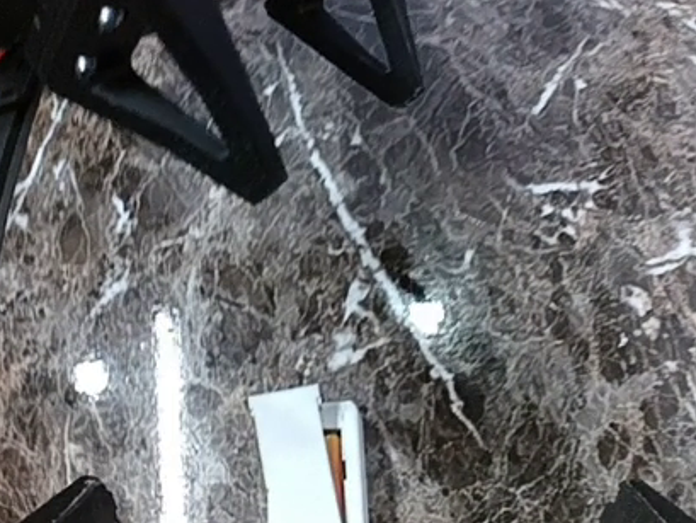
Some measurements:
the camera and the point at (123, 384) less than 17 cm apart? Return a boolean.

False

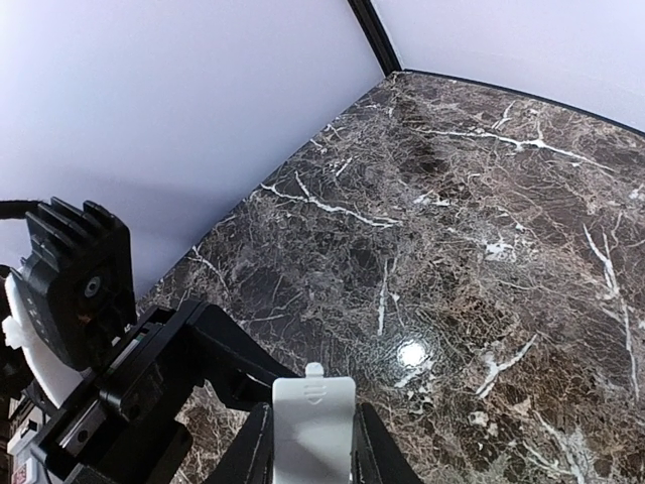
the camera and the point at (219, 144) less than 37 cm apart? Return a boolean.

False

